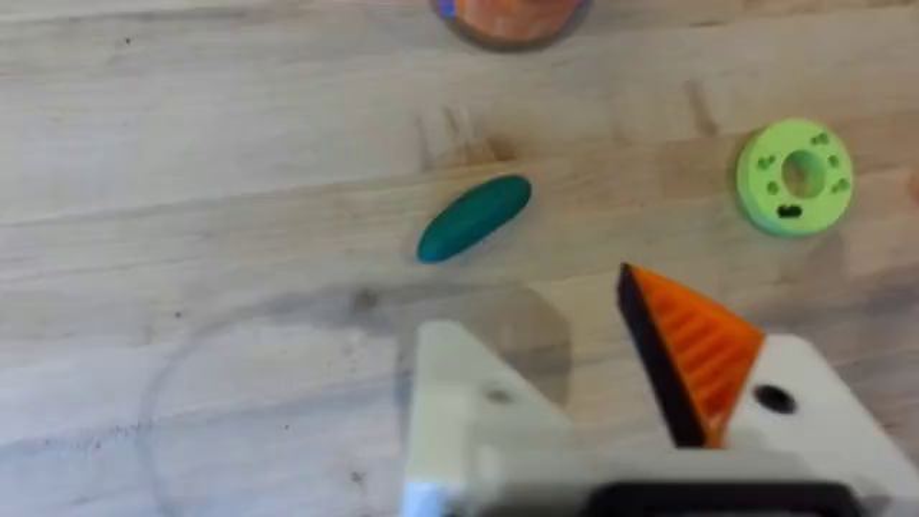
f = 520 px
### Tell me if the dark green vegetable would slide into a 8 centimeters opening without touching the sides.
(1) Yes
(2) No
1

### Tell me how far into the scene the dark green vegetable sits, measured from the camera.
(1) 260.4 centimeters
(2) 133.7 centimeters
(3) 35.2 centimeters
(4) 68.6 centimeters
3

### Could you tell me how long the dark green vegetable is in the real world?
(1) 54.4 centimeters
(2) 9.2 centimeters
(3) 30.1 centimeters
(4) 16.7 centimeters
2

